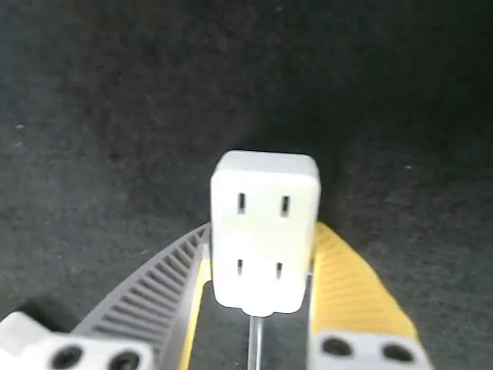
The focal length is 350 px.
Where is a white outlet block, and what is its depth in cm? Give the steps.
Pixel: (263, 208)
Endpoints: (212, 231), (312, 237)
Apparent span = sqrt((312 - 212)^2 + (237 - 231)^2) = 100 px
Real span ≈ 3.0 cm
Depth = focal length * real span / apparent span = 350 * 3.0 / 100 = 10.5 cm
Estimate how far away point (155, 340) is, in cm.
7.8
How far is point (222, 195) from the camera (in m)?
0.10
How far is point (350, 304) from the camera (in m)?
0.09
